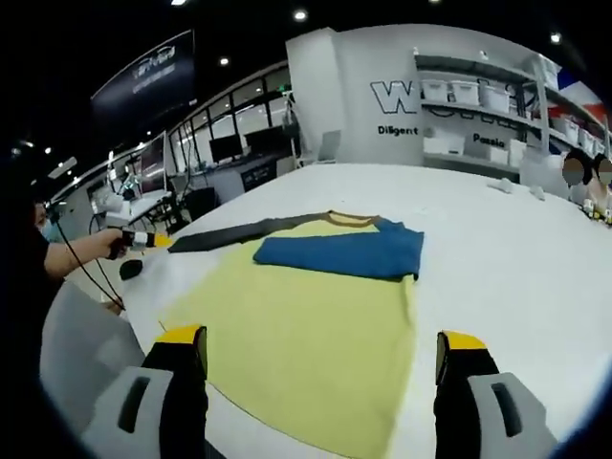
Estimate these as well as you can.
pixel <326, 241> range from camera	15.1 inches.
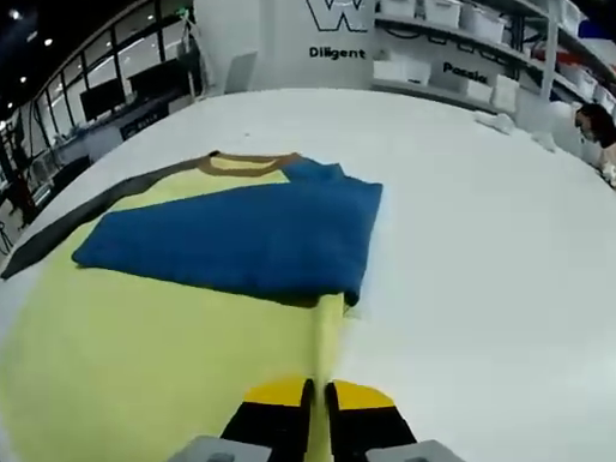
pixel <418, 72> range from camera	64.9 inches.
